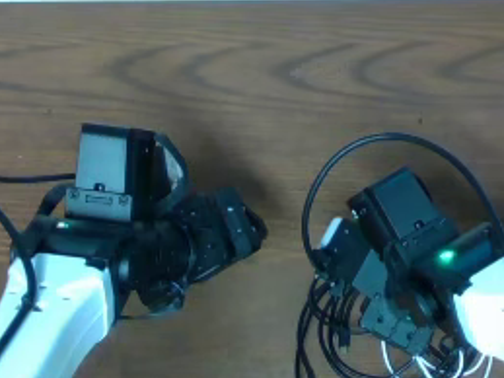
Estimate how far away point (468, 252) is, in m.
0.634
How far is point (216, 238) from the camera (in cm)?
75.6
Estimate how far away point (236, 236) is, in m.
0.770
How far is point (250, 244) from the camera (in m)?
0.765
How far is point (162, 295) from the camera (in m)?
0.789
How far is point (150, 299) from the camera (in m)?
0.796
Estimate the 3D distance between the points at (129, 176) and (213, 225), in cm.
10.4
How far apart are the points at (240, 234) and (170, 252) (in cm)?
6.9
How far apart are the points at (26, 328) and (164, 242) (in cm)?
21.6
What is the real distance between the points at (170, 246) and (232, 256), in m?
0.057
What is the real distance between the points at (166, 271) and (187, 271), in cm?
3.2
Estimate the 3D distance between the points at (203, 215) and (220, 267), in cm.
4.7
